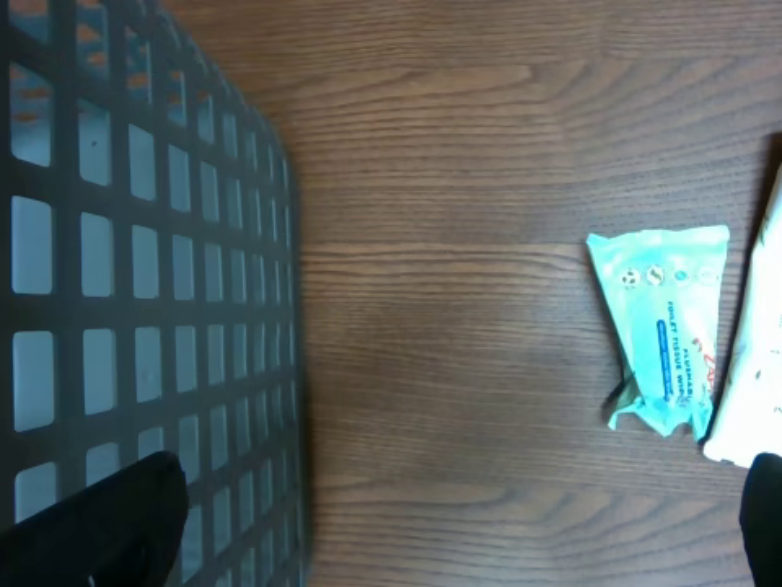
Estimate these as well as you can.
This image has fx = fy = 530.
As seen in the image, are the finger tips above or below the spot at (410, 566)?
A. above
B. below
A
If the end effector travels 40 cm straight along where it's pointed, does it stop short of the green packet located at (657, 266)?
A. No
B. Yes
A
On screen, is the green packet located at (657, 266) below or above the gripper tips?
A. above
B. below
A
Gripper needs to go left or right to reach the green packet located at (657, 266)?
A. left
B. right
B
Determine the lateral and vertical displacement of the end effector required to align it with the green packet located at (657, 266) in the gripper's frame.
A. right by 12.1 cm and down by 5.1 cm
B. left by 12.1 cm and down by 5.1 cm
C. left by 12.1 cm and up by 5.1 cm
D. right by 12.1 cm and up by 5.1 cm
A
